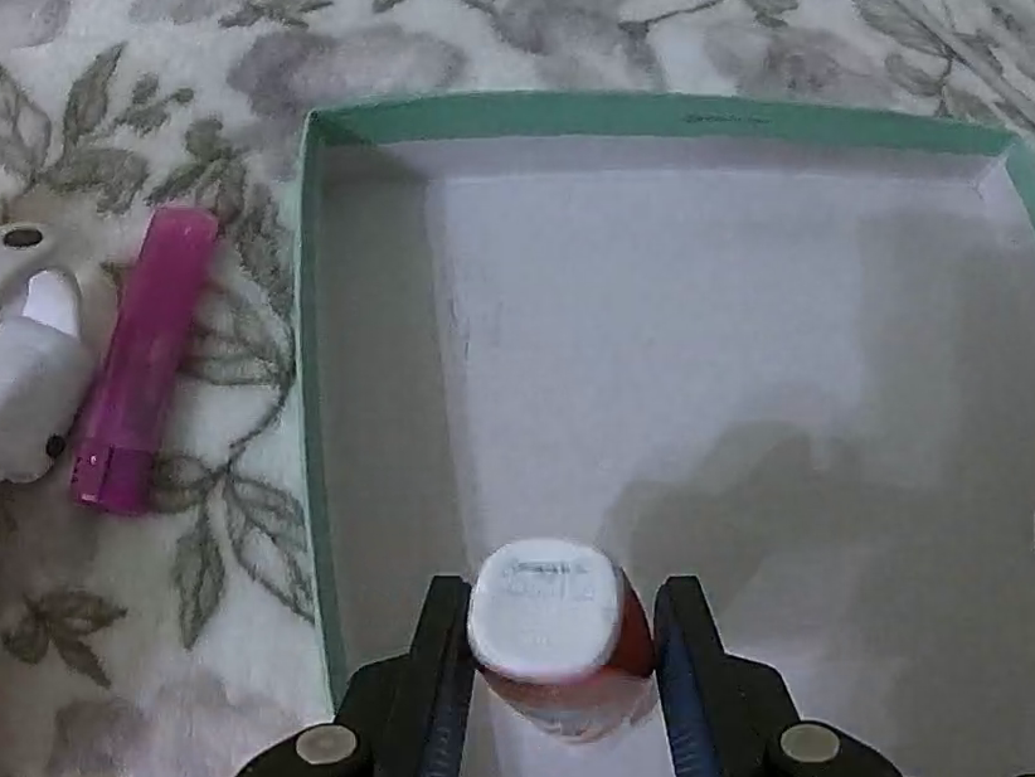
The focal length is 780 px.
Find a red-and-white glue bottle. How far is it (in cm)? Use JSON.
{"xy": [557, 625], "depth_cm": 9.6}
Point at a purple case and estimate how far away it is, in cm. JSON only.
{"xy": [158, 306], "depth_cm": 17.3}
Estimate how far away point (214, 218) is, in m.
0.190
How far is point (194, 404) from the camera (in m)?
0.174
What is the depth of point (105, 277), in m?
0.180
